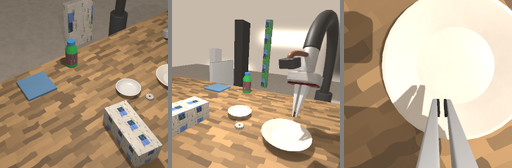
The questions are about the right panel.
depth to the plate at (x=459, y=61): 19.7 centimetres
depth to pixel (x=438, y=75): 20.2 centimetres
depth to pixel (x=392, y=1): 20.0 centimetres
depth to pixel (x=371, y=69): 21.7 centimetres
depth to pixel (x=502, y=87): 18.9 centimetres
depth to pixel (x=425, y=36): 19.6 centimetres
